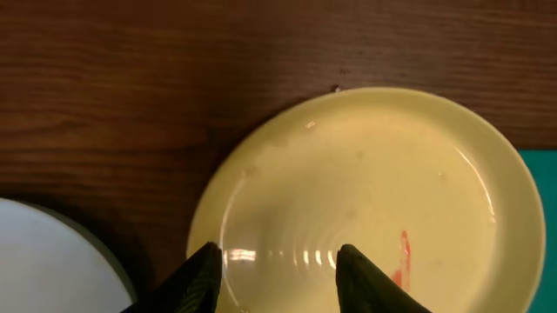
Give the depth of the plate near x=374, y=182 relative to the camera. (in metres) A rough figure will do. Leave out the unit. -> 0.17
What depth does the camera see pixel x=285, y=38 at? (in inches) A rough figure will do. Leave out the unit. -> 7
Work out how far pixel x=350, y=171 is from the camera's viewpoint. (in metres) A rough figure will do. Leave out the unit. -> 0.17
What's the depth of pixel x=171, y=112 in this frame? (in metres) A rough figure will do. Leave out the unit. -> 0.17
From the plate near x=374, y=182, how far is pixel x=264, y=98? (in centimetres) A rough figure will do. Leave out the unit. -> 8
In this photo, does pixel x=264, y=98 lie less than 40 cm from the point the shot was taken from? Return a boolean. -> True
